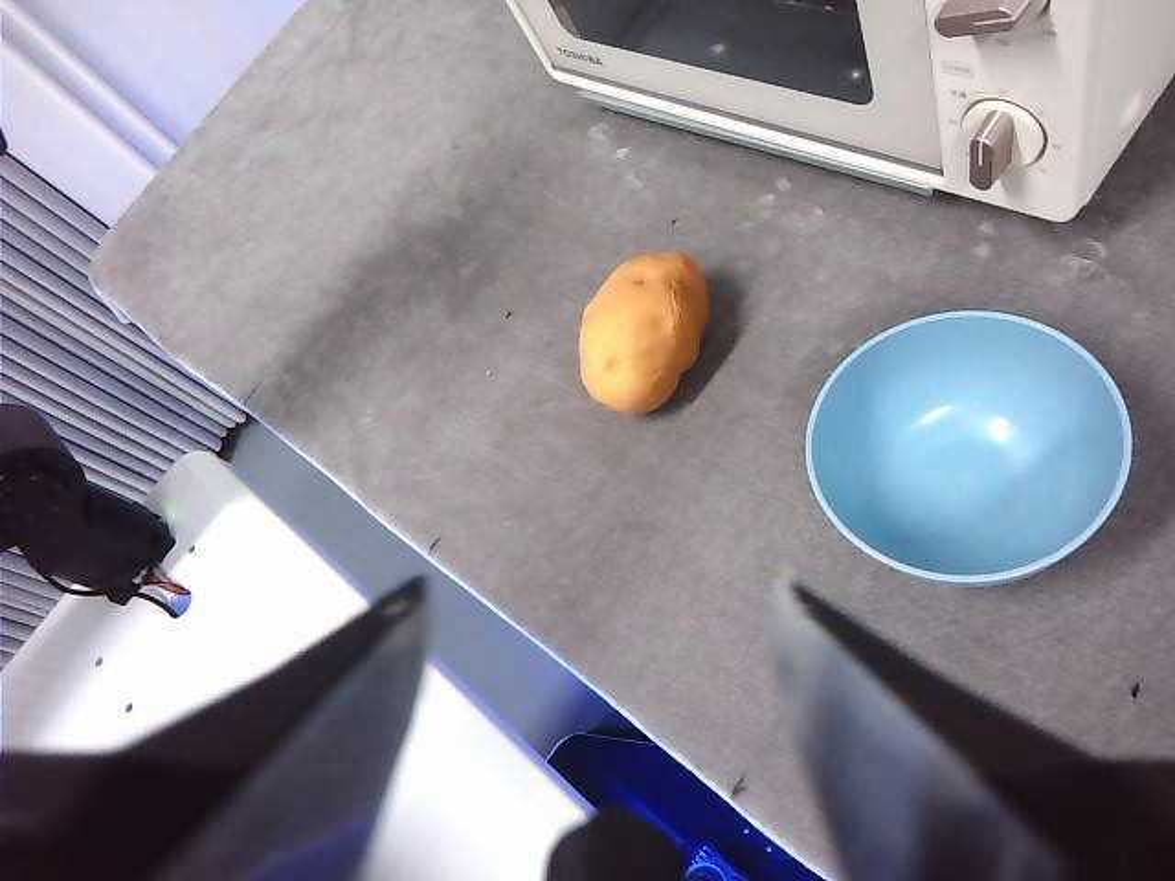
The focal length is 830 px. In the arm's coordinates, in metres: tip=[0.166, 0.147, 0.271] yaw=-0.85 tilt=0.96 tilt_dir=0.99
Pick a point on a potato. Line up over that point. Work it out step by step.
Potato: pixel (643, 333)
Going straight down, the gripper lands at: (818, 805)
Error right in the picture ≈ -0.055 m
Error up in the picture ≈ 0.220 m
Picture right, in the arm's axes = (cos(yaw), sin(yaw)) = (cos(-0.85), sin(-0.85)) = (0.660, -0.751)
Picture up, in the arm's axes = (-sin(yaw), cos(yaw)) = (0.751, 0.660)
Move = error right × picture right + error up × picture up = -0.055 × (0.660, -0.751) + 0.220 × (0.751, 0.660) = (0.129, 0.187) m
Target = tip + move = (0.166, 0.147) + (0.129, 0.187) = (0.295, 0.334) m
Distance to move = √(0.129² + 0.187²) = 0.227 m
Lined up already (within 0.02 m)? 0.227 ≥ 0.02, so no
